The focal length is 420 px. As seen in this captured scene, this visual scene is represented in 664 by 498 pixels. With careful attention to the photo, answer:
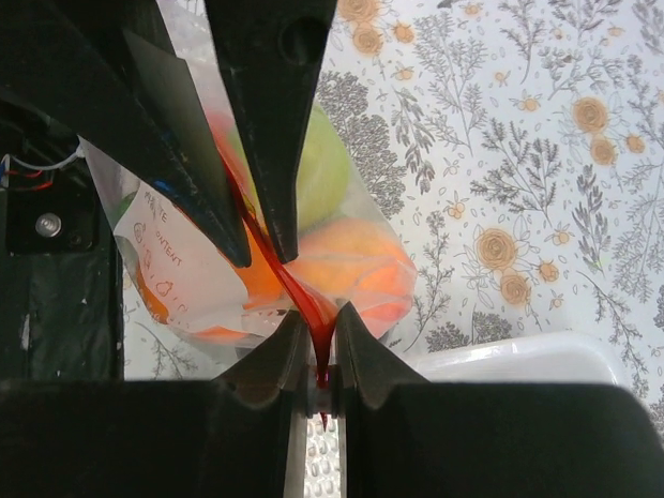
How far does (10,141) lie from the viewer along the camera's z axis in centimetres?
28.9

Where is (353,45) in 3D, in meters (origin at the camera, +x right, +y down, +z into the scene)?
(0.022, -0.200, 0.416)

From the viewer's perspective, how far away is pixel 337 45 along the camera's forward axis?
414mm

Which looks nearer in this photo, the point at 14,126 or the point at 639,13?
the point at 14,126

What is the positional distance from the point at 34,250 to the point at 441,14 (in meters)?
0.444

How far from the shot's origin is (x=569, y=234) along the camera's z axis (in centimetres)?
40.7

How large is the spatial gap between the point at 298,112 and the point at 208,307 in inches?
4.51

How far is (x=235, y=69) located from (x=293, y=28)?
0.040ft

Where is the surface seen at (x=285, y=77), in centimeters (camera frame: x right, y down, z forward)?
(-0.8, -3.1, 7.5)

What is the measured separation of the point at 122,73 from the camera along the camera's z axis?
0.224ft

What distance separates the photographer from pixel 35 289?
34.2 centimetres

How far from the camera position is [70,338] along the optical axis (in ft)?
1.115

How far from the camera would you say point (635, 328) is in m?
0.398

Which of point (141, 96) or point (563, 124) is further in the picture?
point (563, 124)

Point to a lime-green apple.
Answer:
(329, 167)

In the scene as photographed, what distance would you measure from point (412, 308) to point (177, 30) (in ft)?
1.108

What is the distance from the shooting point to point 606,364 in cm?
27.8

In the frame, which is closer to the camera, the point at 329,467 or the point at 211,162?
the point at 211,162

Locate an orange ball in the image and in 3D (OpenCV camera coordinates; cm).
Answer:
(356, 268), at (1.0, 0.8, 18.1)
